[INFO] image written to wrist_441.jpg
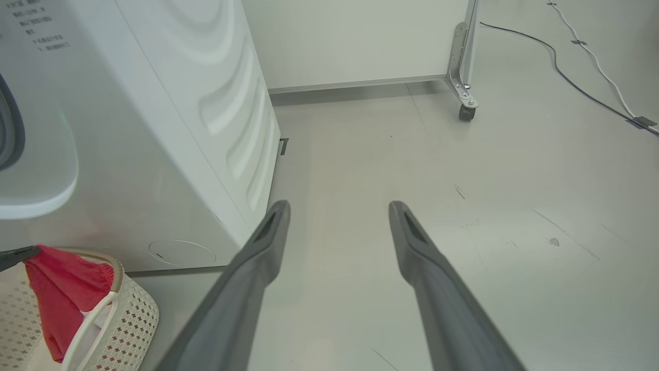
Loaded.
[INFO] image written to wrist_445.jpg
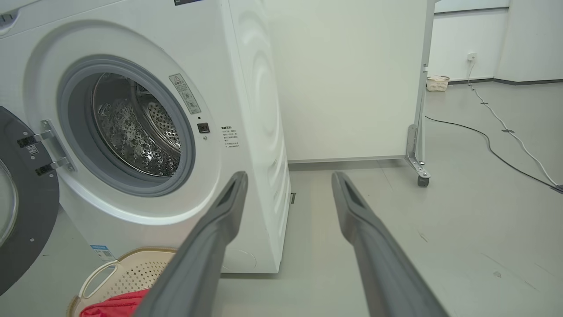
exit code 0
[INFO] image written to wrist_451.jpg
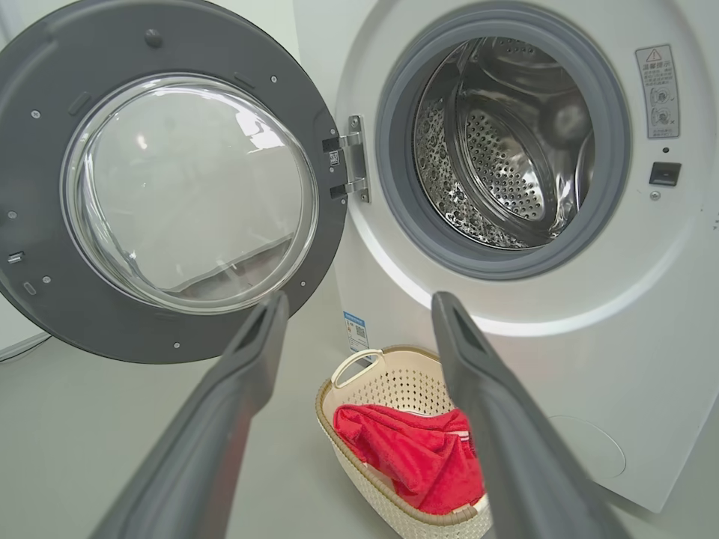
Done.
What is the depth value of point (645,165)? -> 350 millimeters.
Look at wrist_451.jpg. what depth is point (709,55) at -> 283 millimeters.
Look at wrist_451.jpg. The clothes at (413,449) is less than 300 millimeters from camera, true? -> Nope.
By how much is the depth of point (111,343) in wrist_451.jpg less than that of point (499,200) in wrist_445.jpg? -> 346 millimeters.
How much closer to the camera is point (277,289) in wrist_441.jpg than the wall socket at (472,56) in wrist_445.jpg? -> 1947 millimeters.
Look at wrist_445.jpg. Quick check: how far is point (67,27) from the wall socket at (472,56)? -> 3533 millimeters.
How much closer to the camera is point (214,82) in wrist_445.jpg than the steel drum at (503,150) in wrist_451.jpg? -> 383 millimeters.
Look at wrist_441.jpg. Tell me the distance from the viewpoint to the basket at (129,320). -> 367 millimeters.
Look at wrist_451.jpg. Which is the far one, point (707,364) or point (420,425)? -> Point (420,425).
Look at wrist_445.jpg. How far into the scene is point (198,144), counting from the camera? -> 454 millimeters.
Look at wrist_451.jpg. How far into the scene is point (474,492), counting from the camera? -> 467 millimeters.
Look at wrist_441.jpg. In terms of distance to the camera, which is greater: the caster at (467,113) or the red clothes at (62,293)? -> The caster.
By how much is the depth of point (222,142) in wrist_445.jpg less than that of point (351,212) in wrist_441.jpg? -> 153 millimeters.
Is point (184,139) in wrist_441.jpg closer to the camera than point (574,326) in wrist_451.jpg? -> Yep.
